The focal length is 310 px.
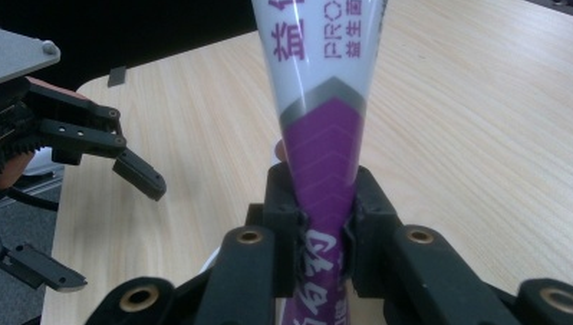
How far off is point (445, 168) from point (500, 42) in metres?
0.222

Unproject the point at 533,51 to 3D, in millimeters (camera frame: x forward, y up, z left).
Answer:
(340, 122, -271)

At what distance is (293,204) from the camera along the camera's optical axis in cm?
7.8

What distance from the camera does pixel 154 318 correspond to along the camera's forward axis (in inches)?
2.05

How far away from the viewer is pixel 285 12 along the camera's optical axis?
2.63 inches

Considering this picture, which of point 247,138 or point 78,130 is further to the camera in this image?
point 247,138

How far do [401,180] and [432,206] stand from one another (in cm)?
3.0

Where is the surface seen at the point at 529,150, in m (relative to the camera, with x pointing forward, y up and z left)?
(0.246, 0.010, -0.193)

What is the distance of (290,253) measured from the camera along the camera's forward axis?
2.97 inches

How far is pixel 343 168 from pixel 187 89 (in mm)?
326

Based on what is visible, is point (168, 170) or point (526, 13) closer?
point (168, 170)

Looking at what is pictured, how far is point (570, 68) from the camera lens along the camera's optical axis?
31.2 cm

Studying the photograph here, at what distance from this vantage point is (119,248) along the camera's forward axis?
0.228 m

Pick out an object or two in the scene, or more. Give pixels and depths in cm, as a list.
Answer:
- tube [325, 114]: 7.3 cm

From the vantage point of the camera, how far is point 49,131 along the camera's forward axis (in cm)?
19.1

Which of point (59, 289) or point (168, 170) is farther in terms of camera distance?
point (168, 170)

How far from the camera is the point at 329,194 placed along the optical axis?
0.078m

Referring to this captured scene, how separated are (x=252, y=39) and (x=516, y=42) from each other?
12.68 inches
